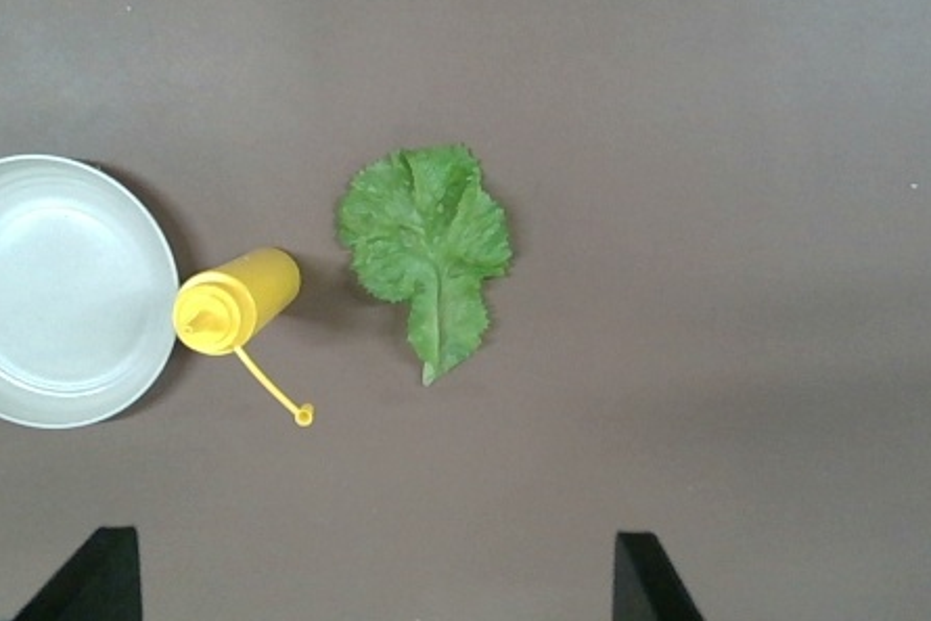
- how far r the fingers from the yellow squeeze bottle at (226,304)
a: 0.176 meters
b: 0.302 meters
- b: 0.302 meters
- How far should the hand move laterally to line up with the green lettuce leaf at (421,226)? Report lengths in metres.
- 0.003 meters right.
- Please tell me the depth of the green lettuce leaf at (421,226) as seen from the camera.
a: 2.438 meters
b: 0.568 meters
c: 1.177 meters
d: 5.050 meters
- b: 0.568 meters
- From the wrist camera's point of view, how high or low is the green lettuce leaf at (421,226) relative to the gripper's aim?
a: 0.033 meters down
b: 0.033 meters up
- b: 0.033 meters up
